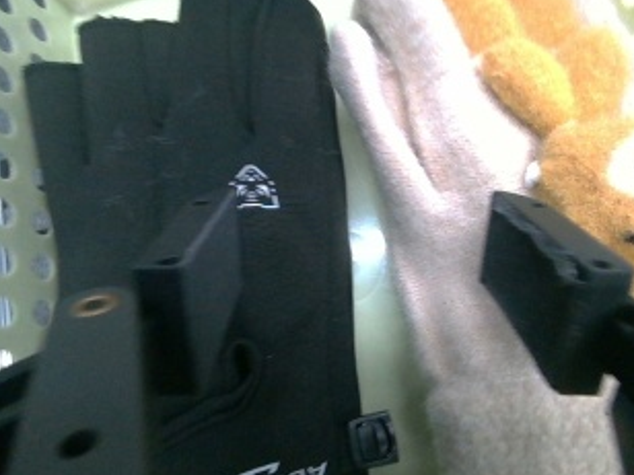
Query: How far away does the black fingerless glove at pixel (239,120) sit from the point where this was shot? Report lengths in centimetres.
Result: Depth: 13.2 centimetres.
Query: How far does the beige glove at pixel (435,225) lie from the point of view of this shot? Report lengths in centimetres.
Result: 11.9 centimetres, roughly.
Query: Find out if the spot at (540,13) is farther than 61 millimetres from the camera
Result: yes
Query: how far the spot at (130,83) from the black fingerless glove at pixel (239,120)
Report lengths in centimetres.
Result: roughly 3.6 centimetres
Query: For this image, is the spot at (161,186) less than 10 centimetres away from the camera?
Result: no
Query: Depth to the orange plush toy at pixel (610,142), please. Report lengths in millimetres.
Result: Maybe 93 millimetres.
